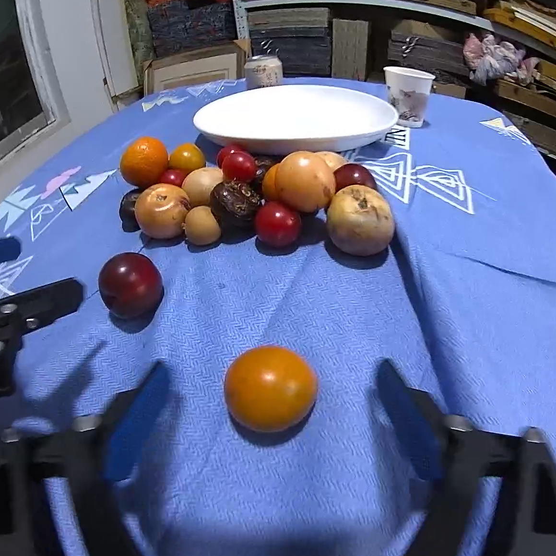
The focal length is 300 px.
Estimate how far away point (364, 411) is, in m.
0.129
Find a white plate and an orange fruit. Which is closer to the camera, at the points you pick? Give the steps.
White plate: at (284, 119), depth ≈ 36.1 cm
Orange fruit: at (271, 386), depth ≈ 11.5 cm
Depths: 11.5 < 36.1
Answer: orange fruit
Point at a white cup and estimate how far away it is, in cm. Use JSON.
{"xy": [409, 87], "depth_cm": 29.6}
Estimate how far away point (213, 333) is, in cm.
16.2
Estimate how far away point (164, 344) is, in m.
0.160
